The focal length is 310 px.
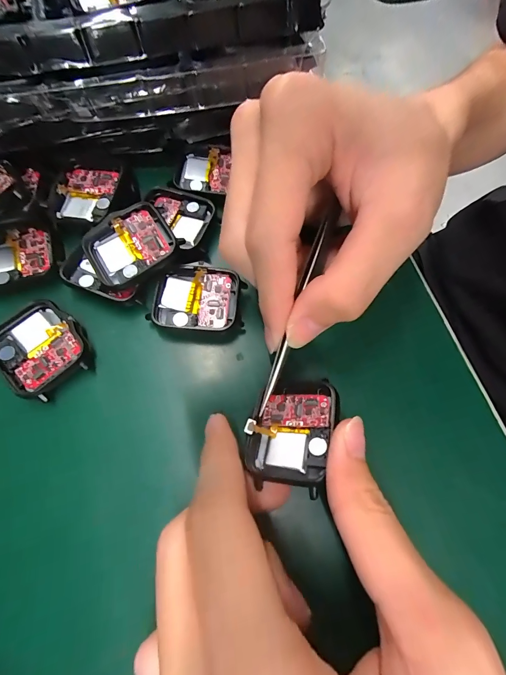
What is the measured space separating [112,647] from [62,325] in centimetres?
14.0

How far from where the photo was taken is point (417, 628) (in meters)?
0.08

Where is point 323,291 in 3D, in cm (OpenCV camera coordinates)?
(2.7, -1.8, 12.0)

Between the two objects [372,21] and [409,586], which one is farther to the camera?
[372,21]

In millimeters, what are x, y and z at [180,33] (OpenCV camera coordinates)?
(-35, -146, 151)

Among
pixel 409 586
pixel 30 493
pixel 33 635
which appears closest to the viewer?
pixel 409 586

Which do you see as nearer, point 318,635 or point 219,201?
point 318,635

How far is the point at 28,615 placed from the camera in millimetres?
130

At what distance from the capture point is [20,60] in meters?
0.14

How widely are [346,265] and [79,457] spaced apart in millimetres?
165

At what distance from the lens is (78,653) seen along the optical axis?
0.410 feet

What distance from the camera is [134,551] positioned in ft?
0.50

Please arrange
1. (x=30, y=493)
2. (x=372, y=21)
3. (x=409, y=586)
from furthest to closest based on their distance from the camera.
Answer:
1. (x=372, y=21)
2. (x=30, y=493)
3. (x=409, y=586)

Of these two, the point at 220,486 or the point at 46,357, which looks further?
the point at 46,357

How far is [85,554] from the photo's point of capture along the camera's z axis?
0.15 m

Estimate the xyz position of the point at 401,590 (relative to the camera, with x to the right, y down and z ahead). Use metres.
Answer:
(0.041, 0.070, 0.086)

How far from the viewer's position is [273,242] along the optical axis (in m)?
0.12

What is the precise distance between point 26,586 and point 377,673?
0.14 metres

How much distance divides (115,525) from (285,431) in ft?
0.34

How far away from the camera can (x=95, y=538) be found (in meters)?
0.15

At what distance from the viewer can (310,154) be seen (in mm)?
110

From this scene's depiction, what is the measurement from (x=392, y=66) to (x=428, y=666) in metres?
2.02

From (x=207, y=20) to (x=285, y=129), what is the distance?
9.8 centimetres
